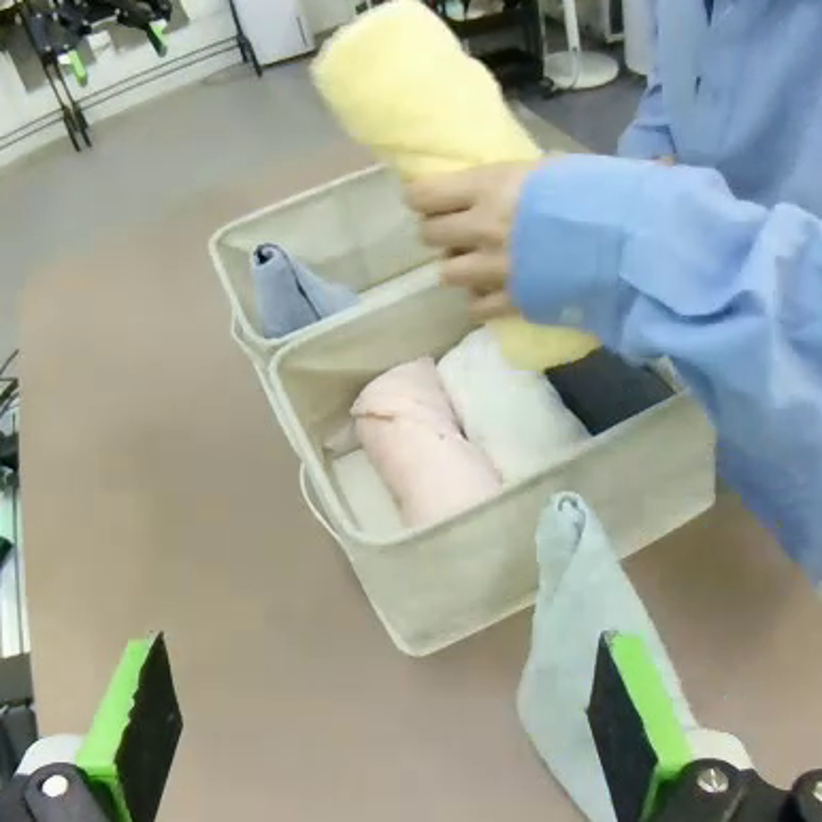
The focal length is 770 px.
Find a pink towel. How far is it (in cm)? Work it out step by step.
Pixel: (435, 473)
Edges: (377, 469), (458, 423)
Size in pixels = sqrt((458 - 377)^2 + (469 - 423)^2) = 93 px
Real size ≈ 7.2 cm
Depth = focal length * real size / size in pixels = 770 * 7.2 / 93 = 59.6 cm
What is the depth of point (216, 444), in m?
0.746
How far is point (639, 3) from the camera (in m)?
2.705
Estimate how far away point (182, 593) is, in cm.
63.7
